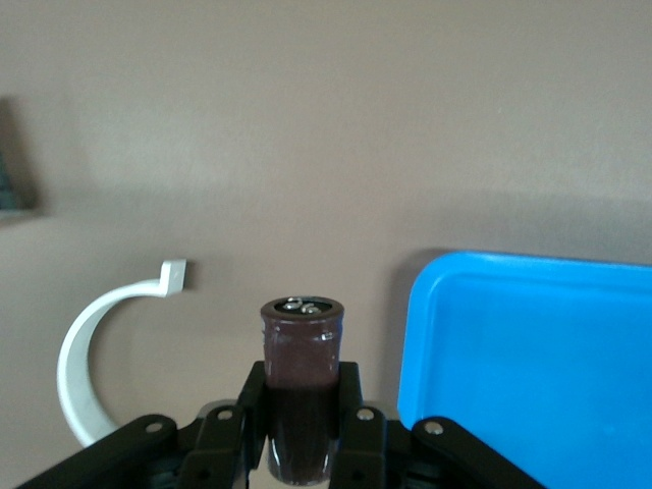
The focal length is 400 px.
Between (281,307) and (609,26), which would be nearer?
(281,307)

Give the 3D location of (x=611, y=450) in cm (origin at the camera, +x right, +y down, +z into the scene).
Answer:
(21.9, 15.7, 30.4)

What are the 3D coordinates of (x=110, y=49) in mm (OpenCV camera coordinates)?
(-167, -152, 299)

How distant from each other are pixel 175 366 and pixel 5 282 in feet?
0.534

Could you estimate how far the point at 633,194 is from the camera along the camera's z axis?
0.280 m

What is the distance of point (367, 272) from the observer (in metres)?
0.305

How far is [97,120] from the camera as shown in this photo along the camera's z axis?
0.307 meters

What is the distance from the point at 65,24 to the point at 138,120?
0.089 m

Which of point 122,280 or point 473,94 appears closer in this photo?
point 473,94

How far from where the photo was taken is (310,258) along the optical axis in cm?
30.8

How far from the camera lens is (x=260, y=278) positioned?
1.028 ft

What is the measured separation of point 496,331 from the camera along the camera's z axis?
0.984 ft

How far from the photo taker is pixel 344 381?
0.467 feet

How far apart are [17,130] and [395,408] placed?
37.7 centimetres

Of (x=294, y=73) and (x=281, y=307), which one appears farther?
(x=294, y=73)

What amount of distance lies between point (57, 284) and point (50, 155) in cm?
10.7

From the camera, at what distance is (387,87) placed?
285 millimetres

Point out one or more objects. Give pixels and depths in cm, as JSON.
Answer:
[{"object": "electrolytic capacitor", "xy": [302, 382], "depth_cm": 13.3}]
